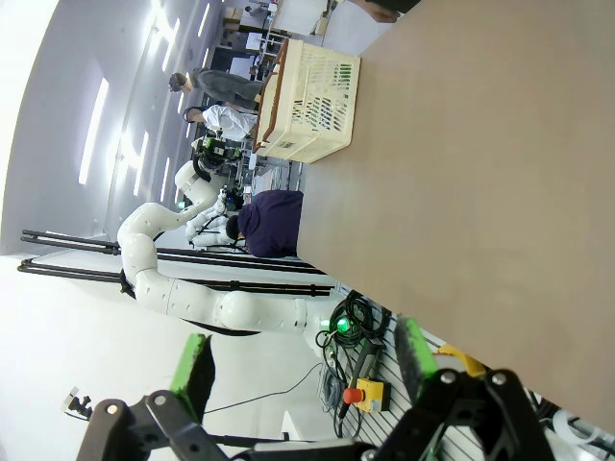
The camera's distance to the point at (173, 107) is greater than its distance to the basket at (310, 99) by 12 feet.
The camera's distance to the point at (282, 216) is greater than its distance to the point at (546, 403) by 5 feet.
The camera's distance to the point at (281, 208) is greater than its distance to the point at (469, 91) by 5 feet.
The range from the camera to the point at (268, 342) is 5 feet.
The estimated distance from the basket at (310, 99) to the point at (281, 208) is 4 feet.
